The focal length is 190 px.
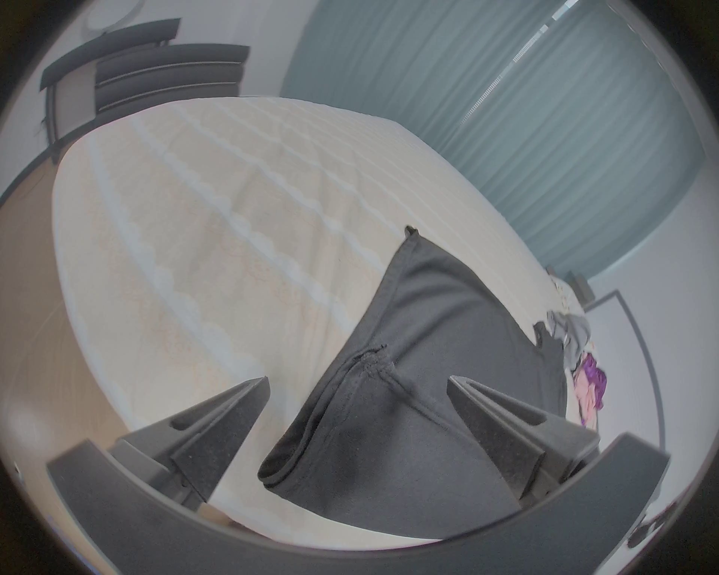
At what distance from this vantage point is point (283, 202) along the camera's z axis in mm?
181

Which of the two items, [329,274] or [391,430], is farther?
[329,274]

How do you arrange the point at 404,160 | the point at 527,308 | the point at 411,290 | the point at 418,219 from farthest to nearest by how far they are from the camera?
1. the point at 404,160
2. the point at 527,308
3. the point at 418,219
4. the point at 411,290

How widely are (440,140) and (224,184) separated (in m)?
1.58

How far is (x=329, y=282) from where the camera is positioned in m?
0.16

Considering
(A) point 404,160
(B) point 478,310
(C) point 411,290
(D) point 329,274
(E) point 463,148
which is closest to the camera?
(D) point 329,274

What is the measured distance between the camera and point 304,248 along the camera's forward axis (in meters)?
0.17

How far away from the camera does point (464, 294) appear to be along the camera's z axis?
251mm

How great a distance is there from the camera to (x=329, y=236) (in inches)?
7.40

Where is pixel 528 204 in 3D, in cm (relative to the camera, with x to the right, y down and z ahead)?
(127.9, -63.3, 110.4)

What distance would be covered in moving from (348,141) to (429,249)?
306 millimetres

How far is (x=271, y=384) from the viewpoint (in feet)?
0.35

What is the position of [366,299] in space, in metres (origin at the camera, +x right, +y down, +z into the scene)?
(0.006, 0.010, 0.173)

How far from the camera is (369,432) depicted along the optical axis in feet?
0.36

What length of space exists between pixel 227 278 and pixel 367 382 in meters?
0.12

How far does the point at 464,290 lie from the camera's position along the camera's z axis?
25.6 centimetres

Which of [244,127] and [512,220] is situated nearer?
[244,127]

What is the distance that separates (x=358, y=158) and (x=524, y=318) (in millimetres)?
482

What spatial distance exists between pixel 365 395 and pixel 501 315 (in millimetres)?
286

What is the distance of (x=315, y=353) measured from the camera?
12.9 centimetres

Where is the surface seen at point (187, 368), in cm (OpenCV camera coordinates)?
(-10.1, 4.7, 8.7)

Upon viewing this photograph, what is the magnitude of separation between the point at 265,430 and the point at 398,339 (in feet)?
0.39

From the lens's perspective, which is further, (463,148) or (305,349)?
(463,148)
